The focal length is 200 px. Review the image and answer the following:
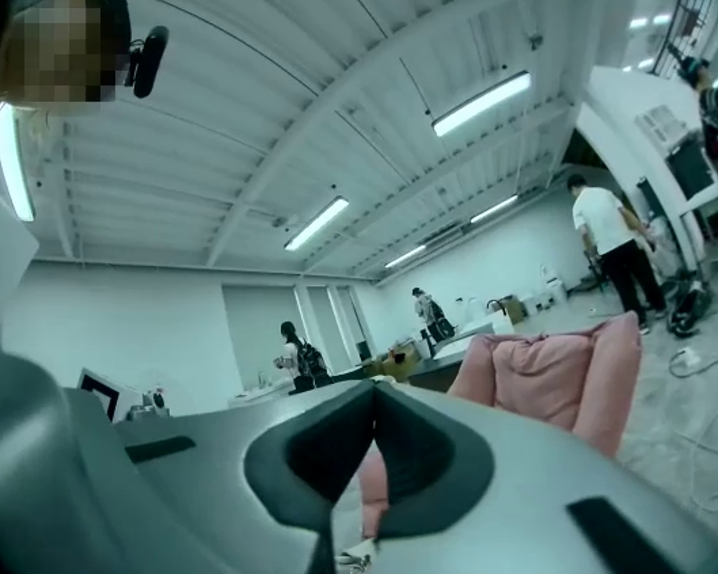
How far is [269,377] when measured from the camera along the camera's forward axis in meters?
2.892

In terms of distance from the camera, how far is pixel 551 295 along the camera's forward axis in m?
3.503

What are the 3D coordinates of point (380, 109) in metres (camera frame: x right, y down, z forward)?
(0.182, -1.691, 1.569)

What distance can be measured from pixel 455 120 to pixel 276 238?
9.356 feet

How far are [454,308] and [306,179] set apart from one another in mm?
4156

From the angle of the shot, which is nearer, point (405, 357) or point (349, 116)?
point (349, 116)

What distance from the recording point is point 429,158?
239.6 centimetres

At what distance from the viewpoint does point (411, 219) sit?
3.962 metres

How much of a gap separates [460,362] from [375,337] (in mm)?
3782

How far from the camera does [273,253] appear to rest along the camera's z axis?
3498mm

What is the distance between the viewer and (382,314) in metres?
4.817

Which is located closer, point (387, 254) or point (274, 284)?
point (274, 284)

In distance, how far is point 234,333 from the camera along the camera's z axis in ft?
9.557

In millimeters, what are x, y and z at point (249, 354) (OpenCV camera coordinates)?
(-1726, 1059, 2947)

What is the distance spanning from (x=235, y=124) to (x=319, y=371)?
2.624 meters

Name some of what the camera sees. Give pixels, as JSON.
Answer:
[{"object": "seat", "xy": [562, 368]}]

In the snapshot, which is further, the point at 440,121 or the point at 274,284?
the point at 274,284

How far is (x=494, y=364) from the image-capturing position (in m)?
0.591
